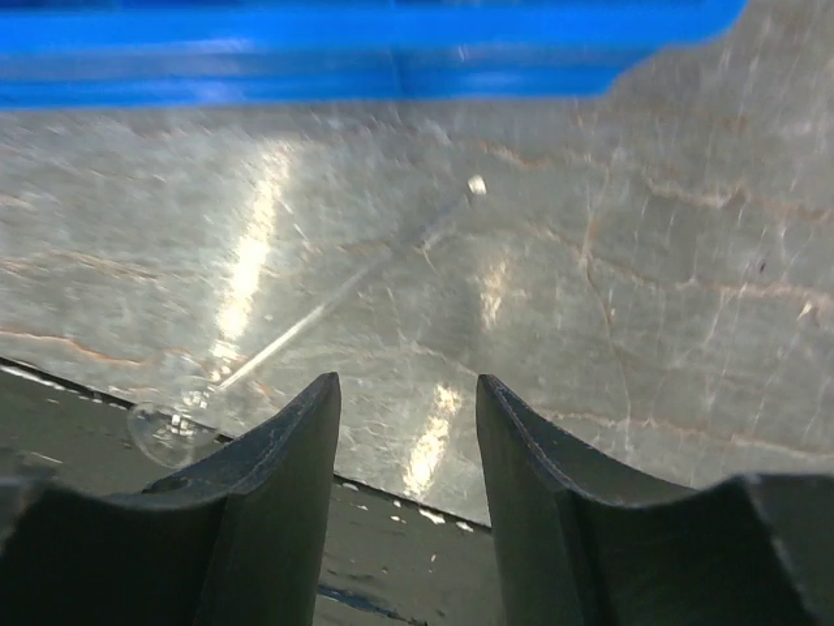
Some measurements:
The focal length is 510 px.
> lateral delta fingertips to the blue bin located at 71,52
Left by 9.0 cm.
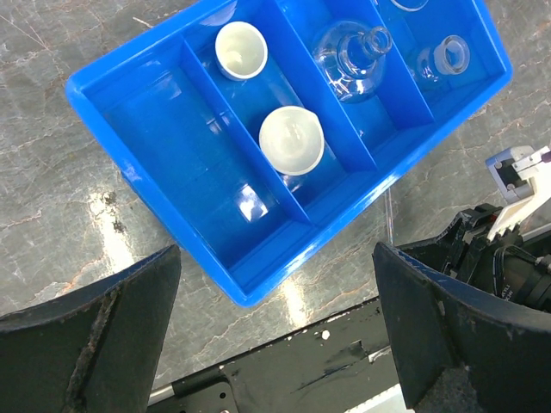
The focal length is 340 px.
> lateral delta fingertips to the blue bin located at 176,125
Left by 9.3 cm.
